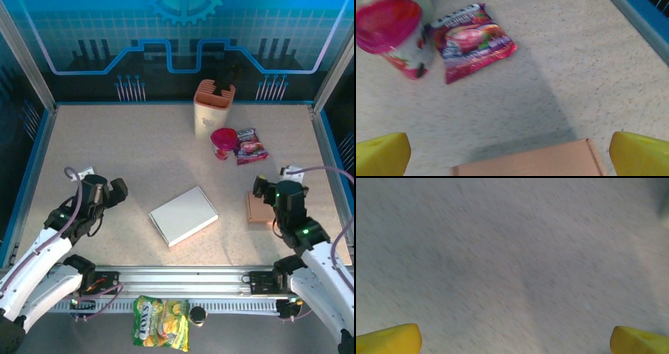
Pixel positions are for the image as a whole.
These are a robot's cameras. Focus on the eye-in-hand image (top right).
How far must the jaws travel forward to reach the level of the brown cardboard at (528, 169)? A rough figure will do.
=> 0.07 meters
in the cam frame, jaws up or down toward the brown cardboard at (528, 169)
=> down
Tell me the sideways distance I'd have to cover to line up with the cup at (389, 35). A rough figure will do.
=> 0.15 meters to the left
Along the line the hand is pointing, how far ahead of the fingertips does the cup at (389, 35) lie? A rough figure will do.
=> 0.17 meters
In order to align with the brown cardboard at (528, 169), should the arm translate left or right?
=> right
